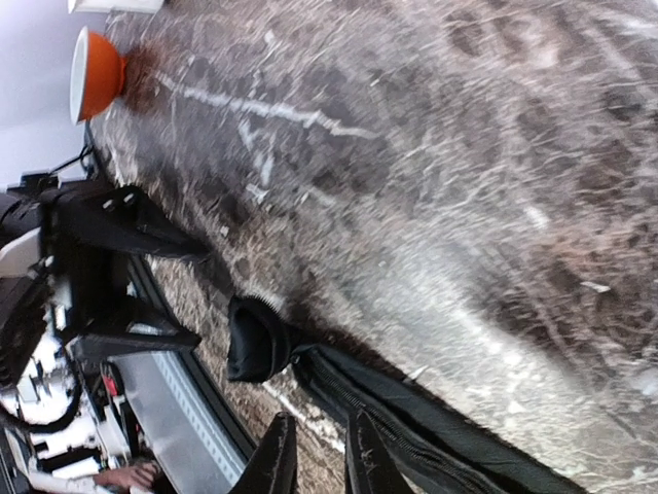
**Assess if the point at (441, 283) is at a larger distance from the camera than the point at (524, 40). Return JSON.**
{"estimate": true}

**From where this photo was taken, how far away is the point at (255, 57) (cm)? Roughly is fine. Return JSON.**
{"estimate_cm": 17}

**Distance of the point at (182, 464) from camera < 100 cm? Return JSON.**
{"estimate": true}

